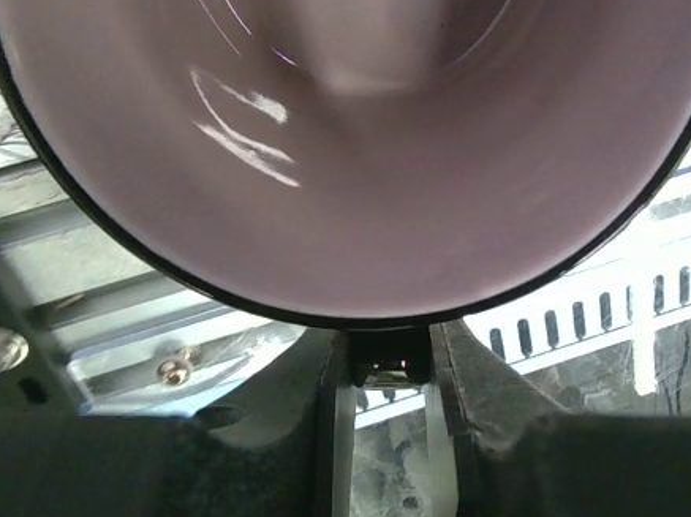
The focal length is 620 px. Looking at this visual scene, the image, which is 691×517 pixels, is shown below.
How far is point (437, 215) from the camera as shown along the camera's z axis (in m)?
0.11

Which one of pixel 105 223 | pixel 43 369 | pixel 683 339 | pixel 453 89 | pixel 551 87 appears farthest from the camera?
pixel 683 339

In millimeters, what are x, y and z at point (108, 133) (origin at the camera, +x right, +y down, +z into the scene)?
(-32, -17, 86)

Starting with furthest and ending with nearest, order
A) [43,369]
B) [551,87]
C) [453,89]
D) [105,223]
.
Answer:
1. [43,369]
2. [453,89]
3. [551,87]
4. [105,223]

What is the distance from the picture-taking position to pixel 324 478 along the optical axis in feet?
0.33

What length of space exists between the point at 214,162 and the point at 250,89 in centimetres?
2.9

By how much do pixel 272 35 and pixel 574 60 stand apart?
7.1 cm

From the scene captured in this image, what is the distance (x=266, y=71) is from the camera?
135mm

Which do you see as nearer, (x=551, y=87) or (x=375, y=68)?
(x=551, y=87)

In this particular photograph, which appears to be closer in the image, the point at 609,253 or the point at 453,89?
the point at 453,89

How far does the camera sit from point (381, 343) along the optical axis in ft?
0.38

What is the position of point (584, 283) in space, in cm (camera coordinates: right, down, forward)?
(8.8, 0.9, 21.9)

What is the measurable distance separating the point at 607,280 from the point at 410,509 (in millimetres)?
131

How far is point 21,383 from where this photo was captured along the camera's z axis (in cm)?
20.2

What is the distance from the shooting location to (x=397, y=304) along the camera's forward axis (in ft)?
0.31

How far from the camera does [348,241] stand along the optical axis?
0.343 ft

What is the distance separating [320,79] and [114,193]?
0.08 metres

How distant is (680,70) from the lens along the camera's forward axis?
0.08 meters

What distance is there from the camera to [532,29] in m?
0.12

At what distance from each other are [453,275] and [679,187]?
148mm

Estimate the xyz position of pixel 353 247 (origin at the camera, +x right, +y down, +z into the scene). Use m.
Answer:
(0.001, -0.002, 0.103)

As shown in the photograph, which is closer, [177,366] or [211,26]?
[211,26]

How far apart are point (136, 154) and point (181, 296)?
0.385 ft
